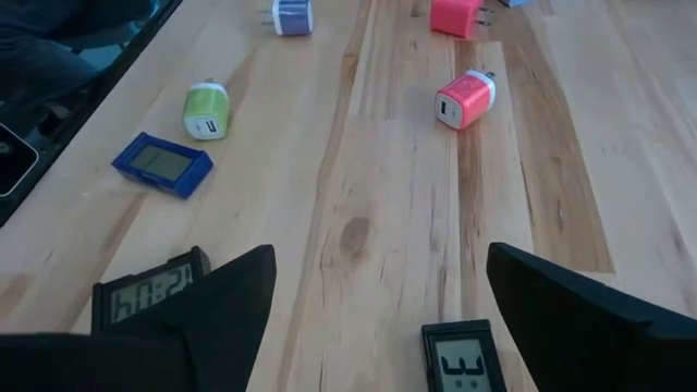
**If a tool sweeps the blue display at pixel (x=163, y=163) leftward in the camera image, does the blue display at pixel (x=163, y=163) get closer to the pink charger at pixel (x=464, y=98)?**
No.

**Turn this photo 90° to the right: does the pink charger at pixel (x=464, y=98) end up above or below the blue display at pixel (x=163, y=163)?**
Below.

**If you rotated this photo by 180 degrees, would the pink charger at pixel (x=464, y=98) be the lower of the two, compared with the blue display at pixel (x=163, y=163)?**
Yes.

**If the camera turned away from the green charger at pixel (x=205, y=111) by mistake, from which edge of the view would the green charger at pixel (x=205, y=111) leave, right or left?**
Left.

